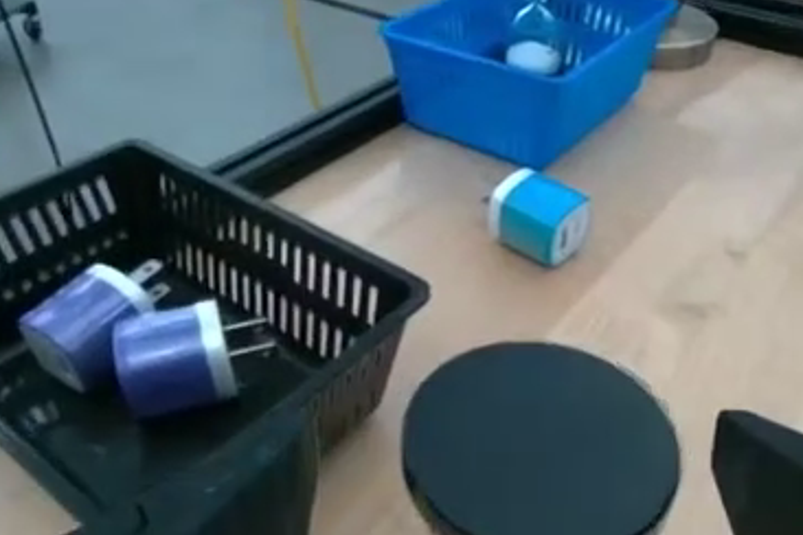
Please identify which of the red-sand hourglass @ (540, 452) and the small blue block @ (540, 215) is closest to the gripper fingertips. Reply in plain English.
The red-sand hourglass is the nearer one.
